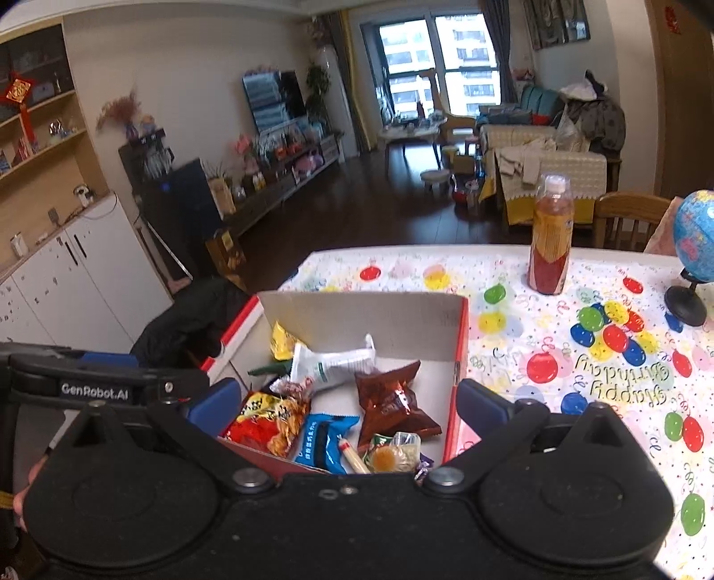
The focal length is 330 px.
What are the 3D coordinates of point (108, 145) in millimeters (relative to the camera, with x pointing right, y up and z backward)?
(-1656, 1088, -1622)

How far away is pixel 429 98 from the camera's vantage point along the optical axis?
3983 millimetres

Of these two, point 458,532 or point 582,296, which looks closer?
point 458,532

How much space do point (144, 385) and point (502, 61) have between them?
4977 mm

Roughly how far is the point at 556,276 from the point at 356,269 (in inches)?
14.38

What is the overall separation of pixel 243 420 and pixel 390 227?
2242mm

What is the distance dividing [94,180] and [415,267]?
6.664 feet

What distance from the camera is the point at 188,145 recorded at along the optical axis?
2.299 meters

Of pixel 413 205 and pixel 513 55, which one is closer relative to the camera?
pixel 413 205

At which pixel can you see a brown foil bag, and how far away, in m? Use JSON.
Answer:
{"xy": [393, 401], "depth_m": 0.334}

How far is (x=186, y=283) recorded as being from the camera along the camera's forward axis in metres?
2.204

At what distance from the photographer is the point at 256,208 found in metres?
2.749

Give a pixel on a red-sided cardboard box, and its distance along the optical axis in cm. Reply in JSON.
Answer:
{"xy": [357, 312], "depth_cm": 41.1}

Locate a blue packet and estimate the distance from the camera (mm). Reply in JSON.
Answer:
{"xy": [325, 437], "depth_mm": 323}

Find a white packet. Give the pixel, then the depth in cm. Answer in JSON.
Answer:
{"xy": [330, 362], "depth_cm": 38.0}

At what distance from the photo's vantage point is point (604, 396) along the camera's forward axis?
0.302 meters

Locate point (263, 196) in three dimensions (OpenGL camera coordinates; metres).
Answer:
(-0.792, 0.984, -2.834)

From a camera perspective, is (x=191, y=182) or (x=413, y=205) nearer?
(x=191, y=182)

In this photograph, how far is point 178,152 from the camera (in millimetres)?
2230

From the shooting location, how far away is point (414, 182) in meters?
3.107

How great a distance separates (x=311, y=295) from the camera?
0.418m

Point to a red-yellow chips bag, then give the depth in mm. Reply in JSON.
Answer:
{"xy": [267, 420], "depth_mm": 329}
